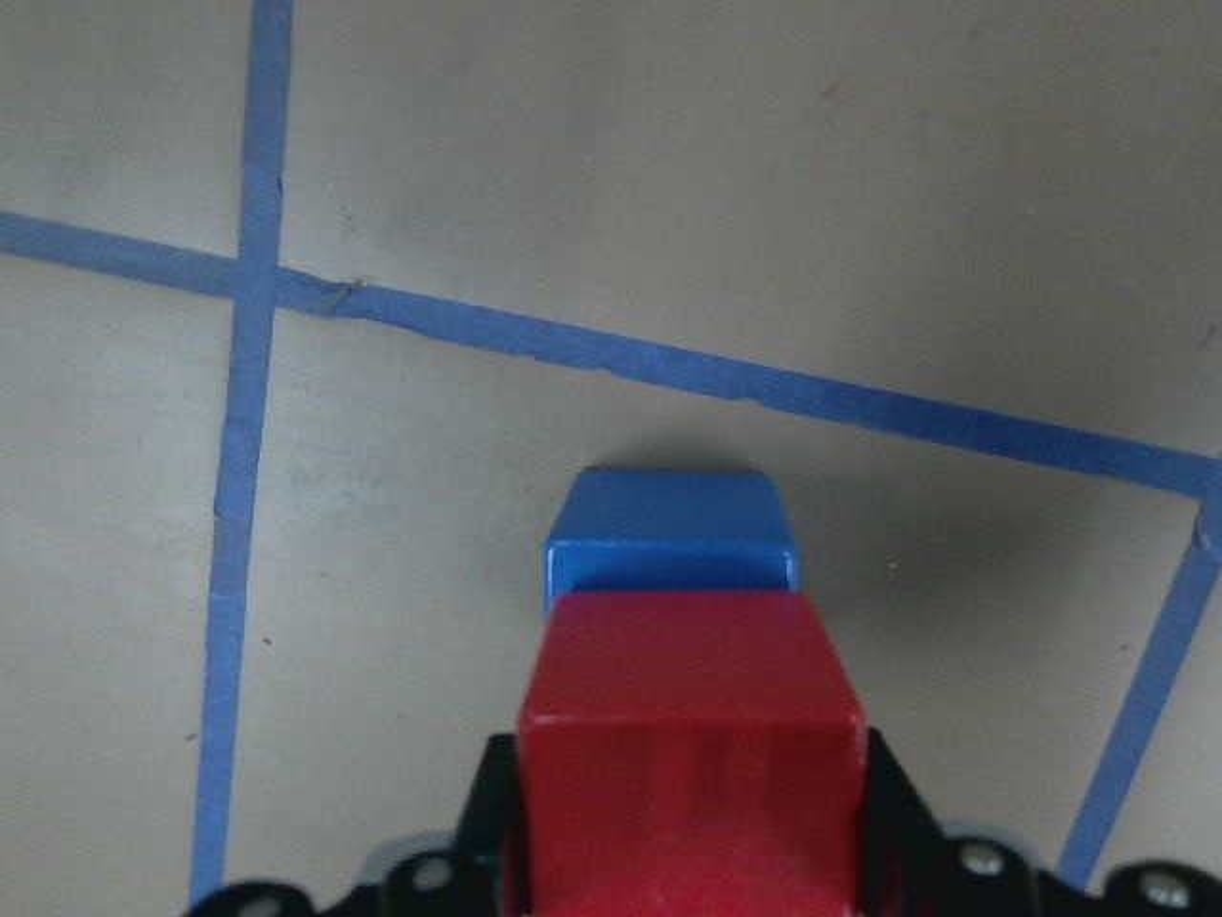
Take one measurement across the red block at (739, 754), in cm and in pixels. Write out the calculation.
Real size ≈ 5.0 cm
Edges: (520, 754), (865, 754)
Size in pixels = 865 - 520 = 345 px
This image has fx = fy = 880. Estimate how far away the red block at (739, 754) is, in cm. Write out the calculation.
Depth = focal length * real size / size in pixels = 880 * 5.0 / 345 = 12.8 cm
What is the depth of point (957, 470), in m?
0.21
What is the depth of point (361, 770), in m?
0.25
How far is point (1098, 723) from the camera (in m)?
0.23
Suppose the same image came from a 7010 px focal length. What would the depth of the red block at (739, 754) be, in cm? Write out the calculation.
Depth = focal length * real size / size in pixels = 7010 * 5.0 / 345 = 101.6 cm
